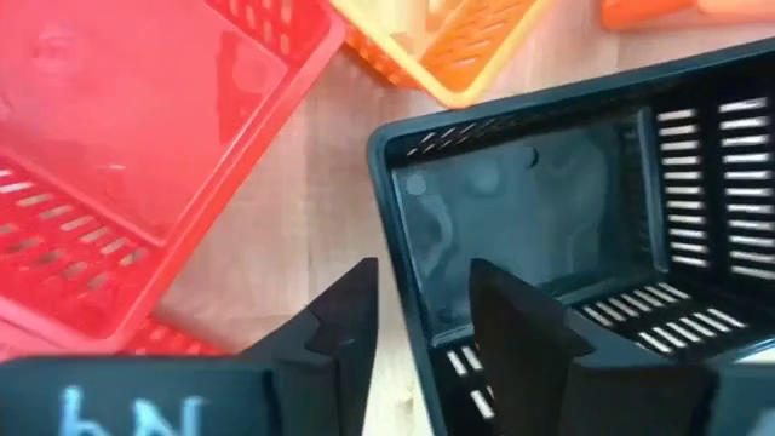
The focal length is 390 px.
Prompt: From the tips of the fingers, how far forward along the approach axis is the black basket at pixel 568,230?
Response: About 82 mm, forward only.

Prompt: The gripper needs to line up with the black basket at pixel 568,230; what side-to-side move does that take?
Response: 80 mm to the right to line up with the black basket at pixel 568,230.

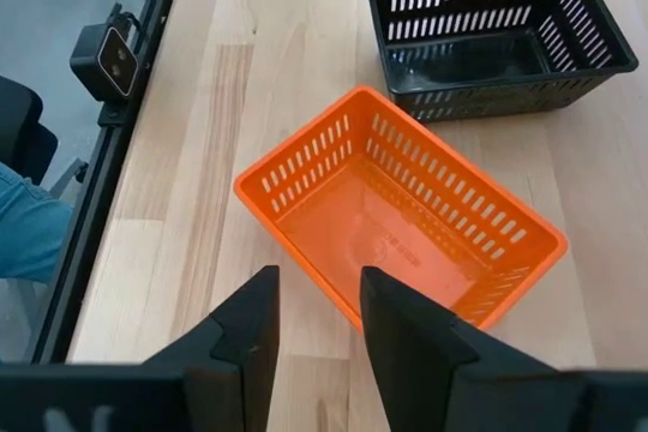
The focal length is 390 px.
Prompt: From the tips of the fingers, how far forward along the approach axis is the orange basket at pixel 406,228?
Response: About 156 mm, forward only.

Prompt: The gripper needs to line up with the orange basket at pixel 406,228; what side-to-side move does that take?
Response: 75 mm to the right to line up with the orange basket at pixel 406,228.

